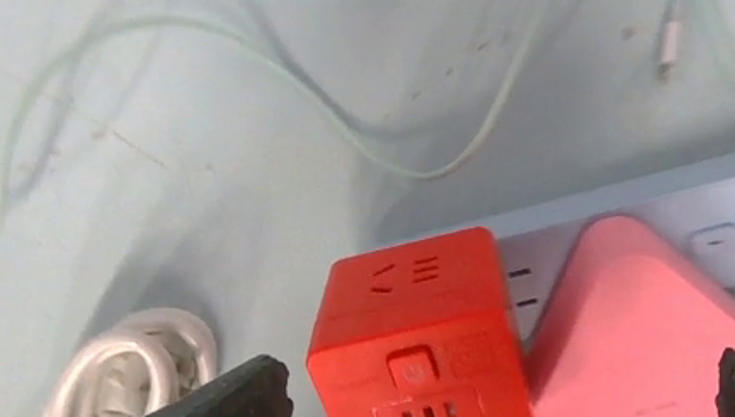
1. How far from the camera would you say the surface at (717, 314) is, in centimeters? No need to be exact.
~23 cm.
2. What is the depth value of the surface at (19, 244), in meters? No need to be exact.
~0.33 m.
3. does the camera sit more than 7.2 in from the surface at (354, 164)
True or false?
True.
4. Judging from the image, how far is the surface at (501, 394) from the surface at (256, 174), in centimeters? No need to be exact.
~15 cm.
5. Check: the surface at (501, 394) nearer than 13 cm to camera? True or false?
False.
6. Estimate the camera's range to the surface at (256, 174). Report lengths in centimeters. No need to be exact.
~31 cm.
